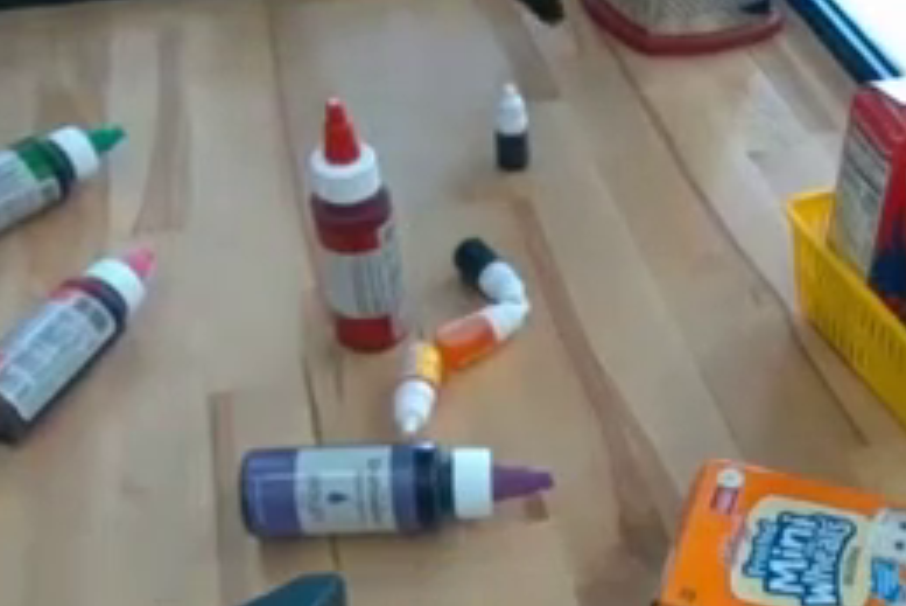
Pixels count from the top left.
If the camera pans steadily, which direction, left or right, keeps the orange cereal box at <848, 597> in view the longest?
right
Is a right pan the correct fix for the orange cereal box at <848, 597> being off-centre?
yes
